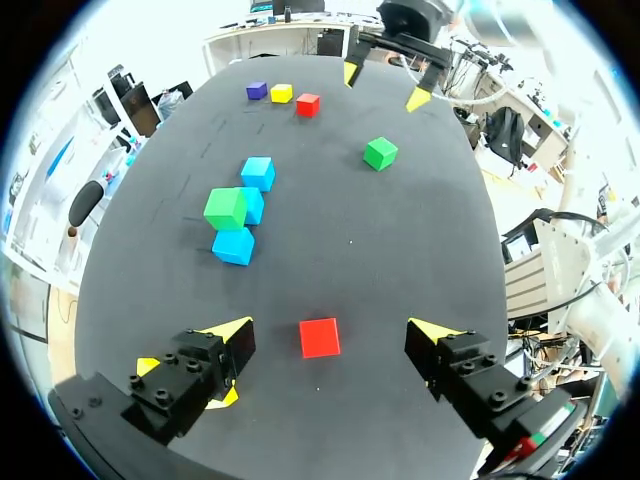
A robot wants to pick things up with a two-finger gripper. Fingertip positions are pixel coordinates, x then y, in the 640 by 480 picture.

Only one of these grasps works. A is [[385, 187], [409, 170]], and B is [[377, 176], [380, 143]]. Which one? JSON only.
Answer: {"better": "B", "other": "misses"}

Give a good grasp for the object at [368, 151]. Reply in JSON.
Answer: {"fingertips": [[358, 145], [399, 173]]}

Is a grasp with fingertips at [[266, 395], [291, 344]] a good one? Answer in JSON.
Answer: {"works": false, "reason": "finger_hits_object"}

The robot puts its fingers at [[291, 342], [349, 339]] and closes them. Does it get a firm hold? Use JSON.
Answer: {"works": true}

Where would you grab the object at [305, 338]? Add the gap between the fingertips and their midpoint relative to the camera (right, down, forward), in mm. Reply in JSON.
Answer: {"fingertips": [[291, 339], [347, 335]], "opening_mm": 50, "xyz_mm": [-9, 82, 173]}

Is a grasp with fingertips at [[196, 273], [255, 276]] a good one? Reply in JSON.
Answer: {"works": false, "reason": "misses"}

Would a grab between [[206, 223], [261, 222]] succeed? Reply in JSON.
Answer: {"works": true}

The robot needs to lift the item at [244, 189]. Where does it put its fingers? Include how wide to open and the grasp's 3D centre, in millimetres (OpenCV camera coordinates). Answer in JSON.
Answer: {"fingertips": [[201, 218], [269, 222]], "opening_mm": 78, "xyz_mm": [-96, -25, 193]}

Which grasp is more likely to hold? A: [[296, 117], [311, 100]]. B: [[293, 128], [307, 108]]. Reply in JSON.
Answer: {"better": "A", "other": "finger_hits_object"}

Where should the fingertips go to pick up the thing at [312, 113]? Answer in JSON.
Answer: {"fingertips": [[294, 106], [322, 111]]}

